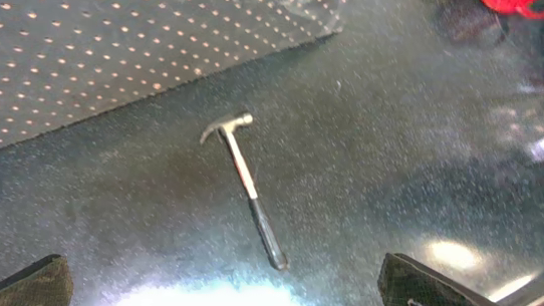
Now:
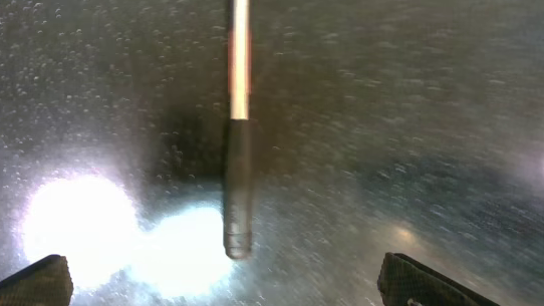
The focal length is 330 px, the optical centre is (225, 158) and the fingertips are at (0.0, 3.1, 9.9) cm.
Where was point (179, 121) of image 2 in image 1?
[225, 210]
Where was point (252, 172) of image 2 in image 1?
[271, 220]
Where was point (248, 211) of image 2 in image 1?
[277, 240]
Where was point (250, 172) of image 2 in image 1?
[270, 220]
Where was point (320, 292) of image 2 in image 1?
[337, 275]
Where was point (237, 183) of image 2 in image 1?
[265, 228]
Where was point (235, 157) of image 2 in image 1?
[259, 216]
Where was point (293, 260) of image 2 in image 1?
[312, 261]
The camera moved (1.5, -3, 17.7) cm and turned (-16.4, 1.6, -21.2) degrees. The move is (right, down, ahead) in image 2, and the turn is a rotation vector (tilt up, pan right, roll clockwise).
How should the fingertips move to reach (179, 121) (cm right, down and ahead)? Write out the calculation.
In image 1: (225, 210)
Lens distortion: small
Corrected for the turn = (225, 210) rotated by (16.4, -1.6, 21.2) degrees = (215, 112)
Shift in x = 215 - 179 = 36 px
Pixels from centre = 215 - 225 = -10 px
Depth = (focal length * move right - pixels from centre * move ahead) / shift = (330 * 1.5 - (-10) * 17.7) / 36 = (495 - (-177)) / 36 = 672 / 36 = 18.7 cm
Right of the camera = (x - centre x) * depth / focal length = (179 - 225) * 18.7 / 330 = -2.6 cm
Down from the camera = (y - centre y) * depth / focal length = (121 - 158) * 18.7 / 330 = -2.1 cm
Offset = (right, down, depth) - fingertips = (-2.6, -2.1, 18.7) - (0.0, 3.1, 9.9) = (-2.6, -5.2, 8.8) cm
Would the fingertips close on that exact spot? no
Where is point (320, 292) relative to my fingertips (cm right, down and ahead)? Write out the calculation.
In image 1: (337, 275)
Lens distortion: small
Corrected for the turn = (337, 275) rotated by (16.4, -1.6, 21.2) degrees = (290, 205)
Shift in y = 205 - 292 = -87 px
Pixels from centre = 205 - 158 = 47 px
Depth = (focal length * move down - pixels from centre * move ahead) / shift = (330 * (-3) - 47 * 17.7) / (-87) = (-990 - 831.9) / (-87) = -1821.9 / (-87) = 20.9 cm
Right of the camera = (x - centre x) * depth / focal length = (320 - 225) * 20.9 / 330 = 6.0 cm
Down from the camera = (y - centre y) * depth / focal length = (292 - 158) * 20.9 / 330 = 8.5 cm
Offset = (right, down, depth) - fingertips = (6.0, 8.5, 20.9) - (0.0, 3.1, 9.9) = (6.0, 5.4, 11.0) cm
Would the fingertips close on that exact spot? no
